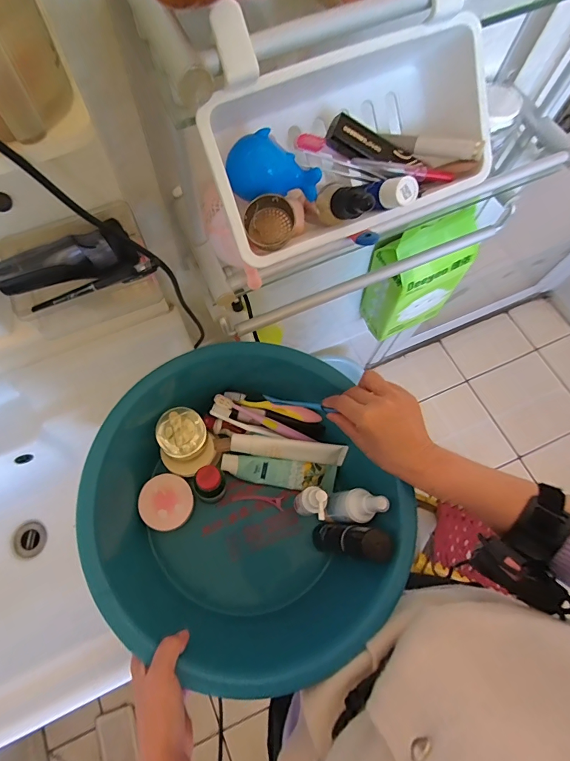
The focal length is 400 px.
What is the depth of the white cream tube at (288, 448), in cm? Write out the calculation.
Edge pixels: (229, 442), (346, 457)
Real size ≈ 16.3 cm
Size in pixels = sqrt((346 - 229)^2 + (457 - 442)^2) = 118 px
Distance = focal length * real size / size in pixels = 400 * 16.3 / 118 = 55.3 cm
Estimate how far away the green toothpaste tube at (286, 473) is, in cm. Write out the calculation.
Edge pixels: (220, 467), (335, 480)
Real size ≈ 16.5 cm
Size in pixels = sqrt((335 - 220)^2 + (480 - 467)^2) = 116 px
Distance = focal length * real size / size in pixels = 400 * 16.5 / 116 = 56.9 cm
